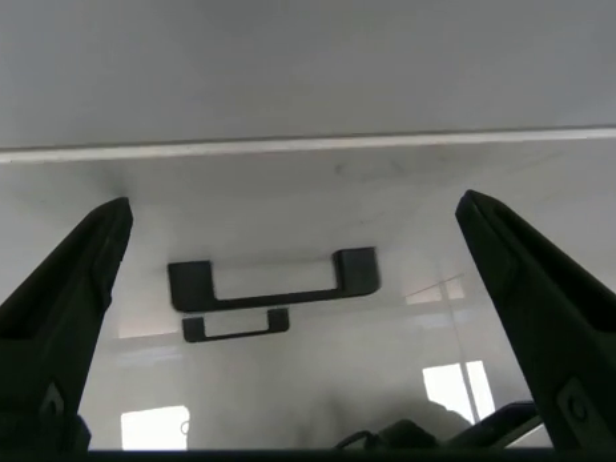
What is the distance between the camera and the spot at pixel x=383, y=141? Answer: about 0.127 metres
What is the distance between the camera and the spot at pixel x=354, y=216? Answer: about 0.171 metres
What is the distance between the camera and the spot at pixel x=91, y=273? Answer: about 0.097 metres
What is the distance between the camera and the spot at pixel x=335, y=121? Answer: about 0.123 metres
